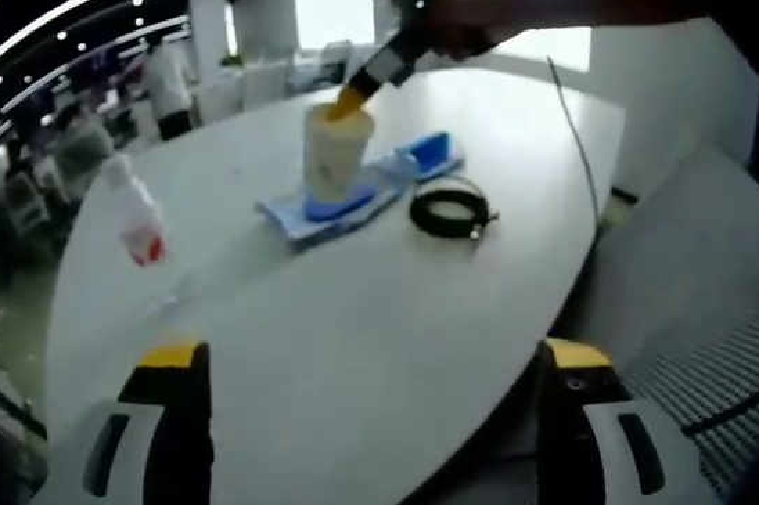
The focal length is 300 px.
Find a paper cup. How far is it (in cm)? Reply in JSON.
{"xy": [334, 143], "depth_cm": 24.0}
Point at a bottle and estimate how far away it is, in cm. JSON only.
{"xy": [143, 228], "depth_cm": 22.5}
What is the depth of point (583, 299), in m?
0.25
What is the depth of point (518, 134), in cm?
64.4
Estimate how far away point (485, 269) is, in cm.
30.2
